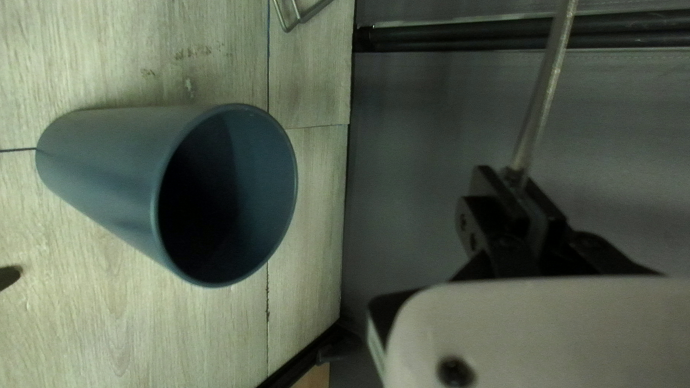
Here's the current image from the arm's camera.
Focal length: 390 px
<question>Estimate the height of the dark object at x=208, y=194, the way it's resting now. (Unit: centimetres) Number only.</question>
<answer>15.1</answer>
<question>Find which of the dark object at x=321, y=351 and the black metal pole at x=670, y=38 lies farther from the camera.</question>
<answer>dark object</answer>
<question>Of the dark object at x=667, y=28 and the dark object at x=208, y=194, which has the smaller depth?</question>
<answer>dark object at x=208, y=194</answer>
